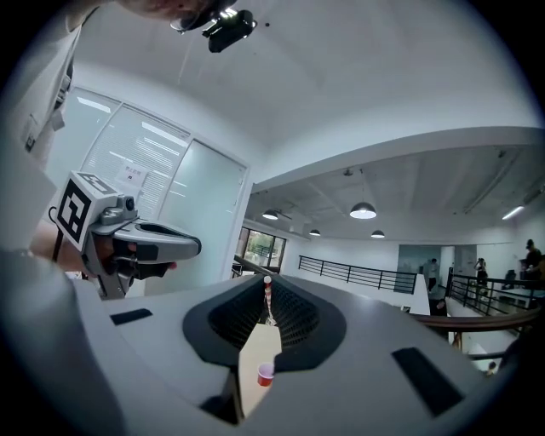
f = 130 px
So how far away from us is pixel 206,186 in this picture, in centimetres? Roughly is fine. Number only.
160
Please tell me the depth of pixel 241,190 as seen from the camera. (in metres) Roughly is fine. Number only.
1.92
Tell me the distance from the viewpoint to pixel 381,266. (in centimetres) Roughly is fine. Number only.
446
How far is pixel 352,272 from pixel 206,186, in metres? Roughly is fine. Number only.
6.78
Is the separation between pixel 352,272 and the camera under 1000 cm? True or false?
true
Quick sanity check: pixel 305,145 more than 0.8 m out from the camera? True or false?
true
